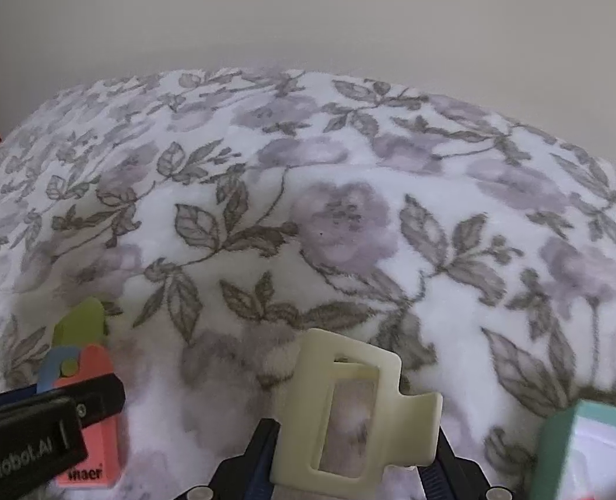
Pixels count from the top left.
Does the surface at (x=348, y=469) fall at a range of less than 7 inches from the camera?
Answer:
yes
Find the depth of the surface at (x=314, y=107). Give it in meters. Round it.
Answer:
That's 0.30 meters.
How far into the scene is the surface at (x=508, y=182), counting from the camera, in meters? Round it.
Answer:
That's 0.23 meters.
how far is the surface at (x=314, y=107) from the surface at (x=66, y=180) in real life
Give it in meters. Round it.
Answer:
Roughly 0.25 meters.
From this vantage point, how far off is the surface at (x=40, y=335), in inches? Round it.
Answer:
Looks like 7 inches.
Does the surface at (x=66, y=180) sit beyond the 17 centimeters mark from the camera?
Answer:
yes
